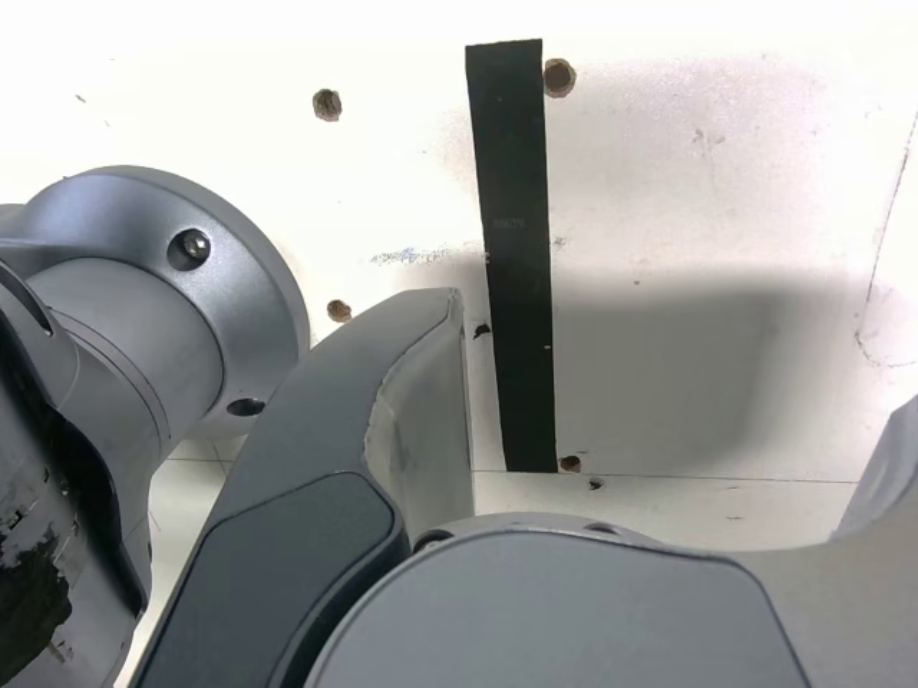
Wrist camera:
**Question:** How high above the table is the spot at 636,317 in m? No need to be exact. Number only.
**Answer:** 0.00

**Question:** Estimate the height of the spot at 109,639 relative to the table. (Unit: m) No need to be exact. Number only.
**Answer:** 0.09

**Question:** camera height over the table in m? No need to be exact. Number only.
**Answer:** 0.16

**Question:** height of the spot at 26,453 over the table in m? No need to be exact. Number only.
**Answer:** 0.09

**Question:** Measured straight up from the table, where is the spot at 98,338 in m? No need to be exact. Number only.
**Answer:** 0.05

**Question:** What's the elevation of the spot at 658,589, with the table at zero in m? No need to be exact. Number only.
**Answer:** 0.13

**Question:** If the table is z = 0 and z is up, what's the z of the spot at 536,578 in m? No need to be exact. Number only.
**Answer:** 0.13

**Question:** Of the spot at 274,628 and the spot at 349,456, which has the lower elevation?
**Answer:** spot at 349,456

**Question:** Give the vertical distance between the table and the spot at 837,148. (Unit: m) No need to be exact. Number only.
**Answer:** 0.00

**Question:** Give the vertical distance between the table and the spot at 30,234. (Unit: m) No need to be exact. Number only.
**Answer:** 0.02

